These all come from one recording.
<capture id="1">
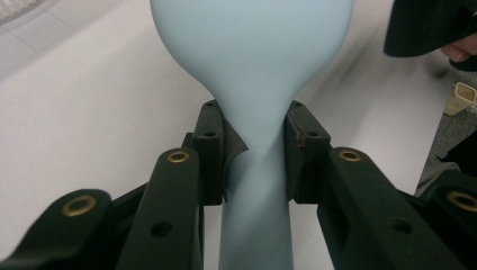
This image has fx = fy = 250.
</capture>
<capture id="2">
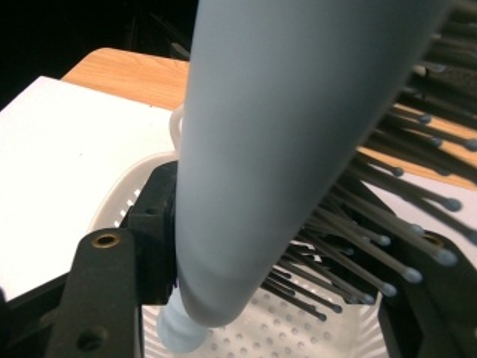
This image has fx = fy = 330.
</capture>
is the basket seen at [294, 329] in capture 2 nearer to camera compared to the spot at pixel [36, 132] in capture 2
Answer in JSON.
{"value": true}
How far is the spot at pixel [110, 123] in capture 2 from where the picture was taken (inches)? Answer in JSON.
{"value_in": 13.4}
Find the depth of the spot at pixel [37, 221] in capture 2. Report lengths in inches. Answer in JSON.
{"value_in": 10.9}
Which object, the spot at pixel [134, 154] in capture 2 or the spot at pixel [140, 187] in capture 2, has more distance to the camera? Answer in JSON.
{"value": "spot at pixel [134, 154] in capture 2"}
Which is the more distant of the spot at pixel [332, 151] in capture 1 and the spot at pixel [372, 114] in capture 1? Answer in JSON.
{"value": "spot at pixel [372, 114] in capture 1"}
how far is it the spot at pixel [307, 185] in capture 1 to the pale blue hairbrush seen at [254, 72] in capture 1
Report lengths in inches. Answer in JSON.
{"value_in": 1.7}
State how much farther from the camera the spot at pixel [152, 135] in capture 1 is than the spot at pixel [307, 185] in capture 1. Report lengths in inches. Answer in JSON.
{"value_in": 3.0}
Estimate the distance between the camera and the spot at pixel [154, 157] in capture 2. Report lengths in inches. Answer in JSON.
{"value_in": 6.8}
